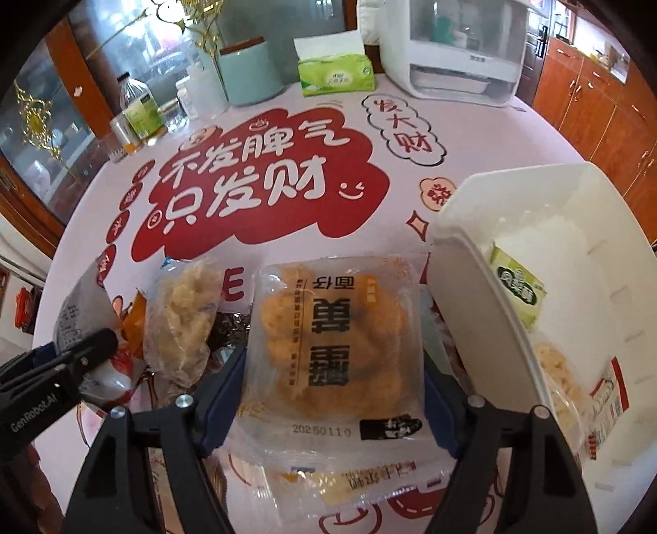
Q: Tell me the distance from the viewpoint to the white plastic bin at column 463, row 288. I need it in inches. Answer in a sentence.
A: Judging by eye, the white plastic bin at column 463, row 288 is 4.8 inches from the camera.
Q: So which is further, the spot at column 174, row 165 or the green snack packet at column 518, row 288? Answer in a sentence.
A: Depth comparison of the spot at column 174, row 165 and the green snack packet at column 518, row 288: the farther is the spot at column 174, row 165.
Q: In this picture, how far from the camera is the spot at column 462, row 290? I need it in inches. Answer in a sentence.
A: Along the camera's viewing axis, the spot at column 462, row 290 is 4.9 inches out.
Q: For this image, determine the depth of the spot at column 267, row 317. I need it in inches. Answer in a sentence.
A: The z-distance from the camera to the spot at column 267, row 317 is 4.2 inches.
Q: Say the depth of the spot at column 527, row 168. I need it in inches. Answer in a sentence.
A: The depth at the spot at column 527, row 168 is 4.6 inches.
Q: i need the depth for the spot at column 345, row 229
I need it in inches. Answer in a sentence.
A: In camera coordinates, the spot at column 345, row 229 has a depth of 8.6 inches.
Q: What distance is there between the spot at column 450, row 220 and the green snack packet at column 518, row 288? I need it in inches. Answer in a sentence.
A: The actual distance between the spot at column 450, row 220 and the green snack packet at column 518, row 288 is close to 3.3 inches.
